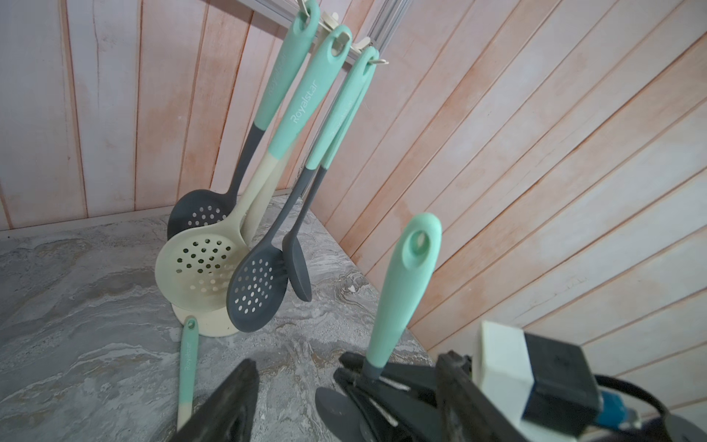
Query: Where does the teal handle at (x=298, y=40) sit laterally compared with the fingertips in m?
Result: 0.036 meters to the left.
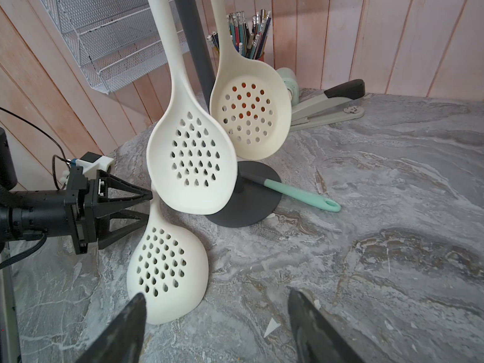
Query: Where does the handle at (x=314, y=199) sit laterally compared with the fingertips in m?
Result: 0.128 meters to the right.
